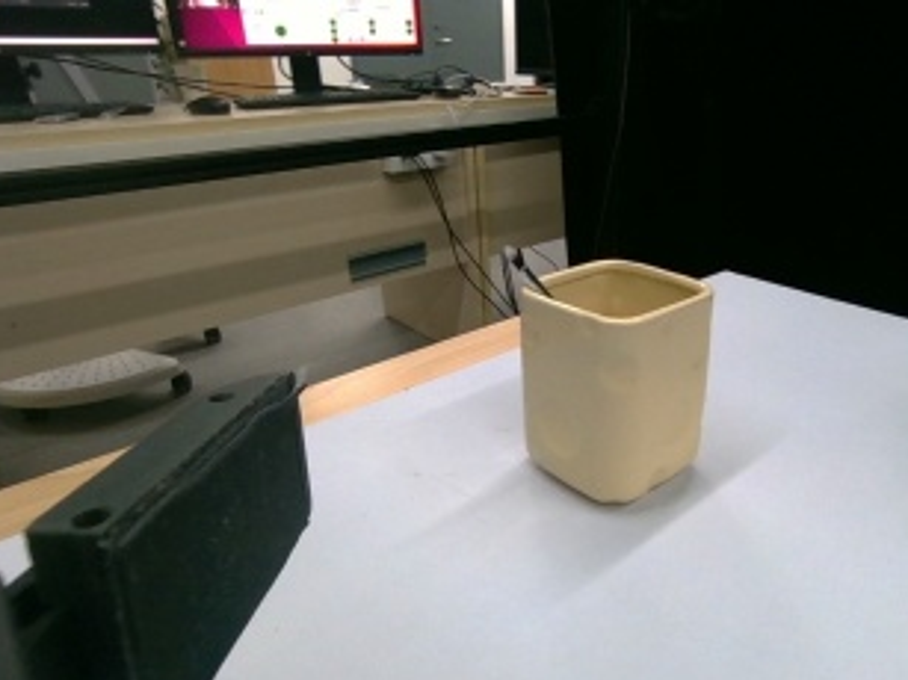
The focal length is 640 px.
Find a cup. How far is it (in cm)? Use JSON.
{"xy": [634, 415], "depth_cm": 31.3}
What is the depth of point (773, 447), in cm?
39.1
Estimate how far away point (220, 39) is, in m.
1.503
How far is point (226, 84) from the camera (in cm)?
171.8
